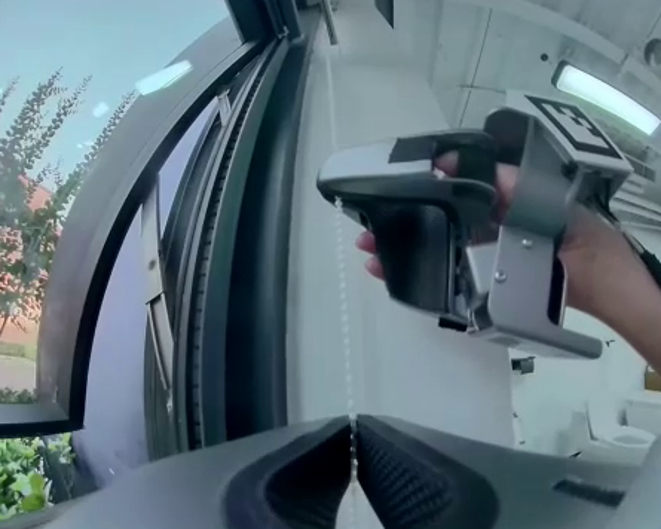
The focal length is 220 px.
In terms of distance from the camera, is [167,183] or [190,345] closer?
[190,345]

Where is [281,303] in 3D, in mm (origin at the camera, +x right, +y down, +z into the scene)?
(-49, 38, 219)

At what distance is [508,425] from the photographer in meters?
0.14

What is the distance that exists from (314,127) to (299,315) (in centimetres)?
29.5

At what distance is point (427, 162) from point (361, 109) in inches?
12.39

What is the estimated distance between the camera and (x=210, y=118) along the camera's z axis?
0.35 meters

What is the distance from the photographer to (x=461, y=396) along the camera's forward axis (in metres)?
0.16

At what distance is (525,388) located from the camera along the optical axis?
1.24m

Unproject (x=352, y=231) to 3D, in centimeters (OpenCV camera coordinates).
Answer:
(2.5, -3.8, 25.3)

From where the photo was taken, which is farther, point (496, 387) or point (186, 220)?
point (186, 220)

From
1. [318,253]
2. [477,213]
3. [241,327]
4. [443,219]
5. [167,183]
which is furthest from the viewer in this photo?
[167,183]

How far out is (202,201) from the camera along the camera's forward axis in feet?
0.68

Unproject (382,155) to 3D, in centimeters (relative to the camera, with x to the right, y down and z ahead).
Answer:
(2.7, -6.1, 11.9)

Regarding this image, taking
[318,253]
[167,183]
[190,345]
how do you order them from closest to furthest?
[190,345] < [318,253] < [167,183]

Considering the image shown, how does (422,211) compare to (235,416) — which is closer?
(422,211)

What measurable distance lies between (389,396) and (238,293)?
174mm

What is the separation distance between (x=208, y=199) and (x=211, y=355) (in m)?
0.14

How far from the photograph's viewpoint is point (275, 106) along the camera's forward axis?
12.56 inches

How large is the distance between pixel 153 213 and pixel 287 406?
0.902 feet

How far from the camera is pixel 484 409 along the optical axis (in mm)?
153

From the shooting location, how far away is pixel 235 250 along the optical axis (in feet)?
0.74

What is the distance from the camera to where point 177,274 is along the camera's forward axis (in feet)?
0.74

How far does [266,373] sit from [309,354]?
0.159 feet
